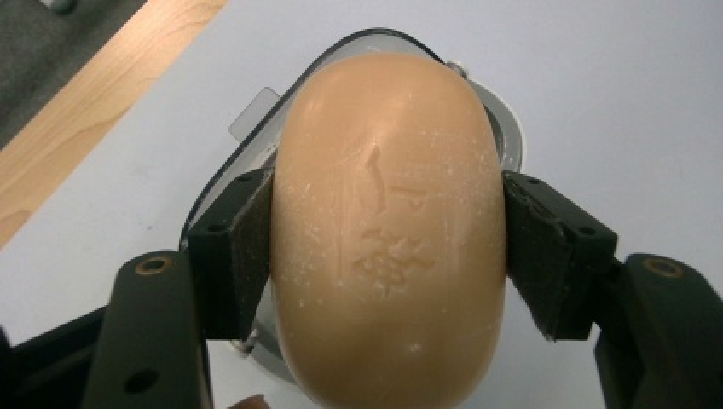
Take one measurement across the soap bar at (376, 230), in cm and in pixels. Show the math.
Real span ~ 5.4 cm
Edges: (271, 230), (505, 230)
Apparent span = 505 - 271 = 234 px
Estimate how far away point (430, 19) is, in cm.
19.8
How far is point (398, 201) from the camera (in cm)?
7.6
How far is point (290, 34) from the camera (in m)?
0.201
